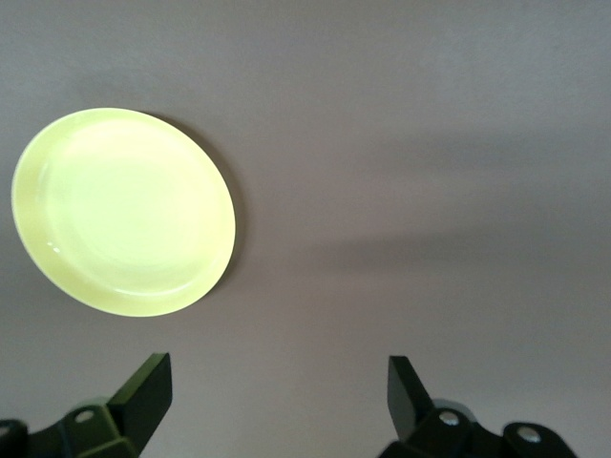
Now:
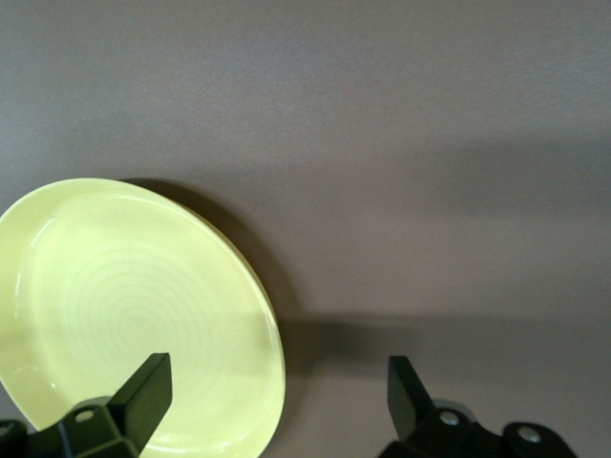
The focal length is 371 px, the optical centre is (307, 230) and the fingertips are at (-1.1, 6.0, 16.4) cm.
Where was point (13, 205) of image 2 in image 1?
[50, 125]
